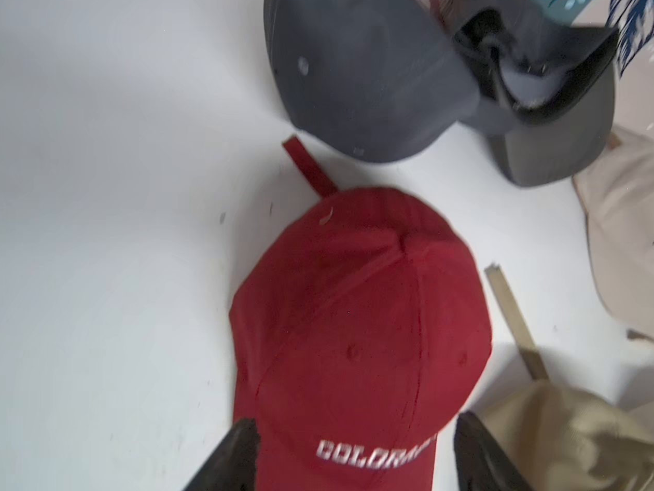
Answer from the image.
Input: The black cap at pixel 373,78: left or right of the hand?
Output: right
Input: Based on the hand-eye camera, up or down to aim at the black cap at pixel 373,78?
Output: up
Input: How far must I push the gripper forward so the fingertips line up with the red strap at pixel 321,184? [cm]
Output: 24.5
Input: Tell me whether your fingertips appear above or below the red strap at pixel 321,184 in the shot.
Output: below
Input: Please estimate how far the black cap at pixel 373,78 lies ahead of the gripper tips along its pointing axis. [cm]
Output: 17.7
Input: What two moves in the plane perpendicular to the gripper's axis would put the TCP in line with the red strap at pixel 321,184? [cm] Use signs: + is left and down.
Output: [+2.8, +2.2]
